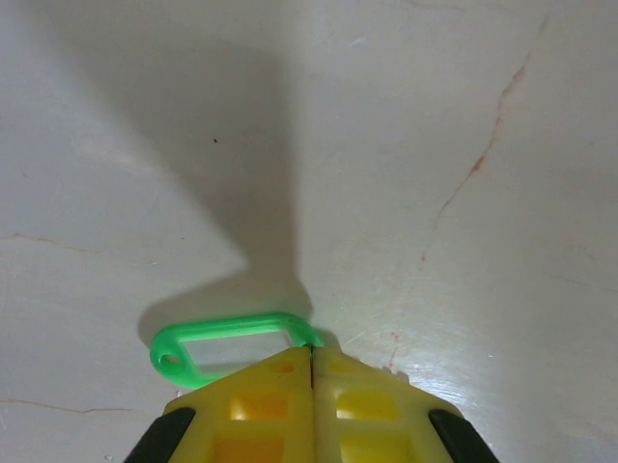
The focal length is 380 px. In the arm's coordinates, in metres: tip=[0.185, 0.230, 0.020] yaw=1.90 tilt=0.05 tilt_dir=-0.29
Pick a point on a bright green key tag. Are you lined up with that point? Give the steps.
Bright green key tag: pixel (227, 340)
Where the gripper would land: (313, 347)
Error right in the picture ~ -0.023 m
Error up in the picture ~ 0.000 m
Picture right, in the arm's axes = (cos(yaw), sin(yaw)) = (cos(1.90), sin(1.90)) = (-0.323, 0.946)
Picture up, in the arm's axes = (-sin(yaw), cos(yaw)) = (-0.946, -0.323)
Move = error right * picture right + error up * picture up = -0.023 * (-0.323, 0.946) + 0.000 * (-0.946, -0.323) = (0.007, -0.022) m
Goal = tip + move = (0.185, 0.230) + (0.007, -0.022) = (0.192, 0.208) m
Length of the move = sqrt(0.007**2 + (-0.022)**2) = 0.023 m
Lined up (within 0.02 m)? 0.023 >= 0.02, so no
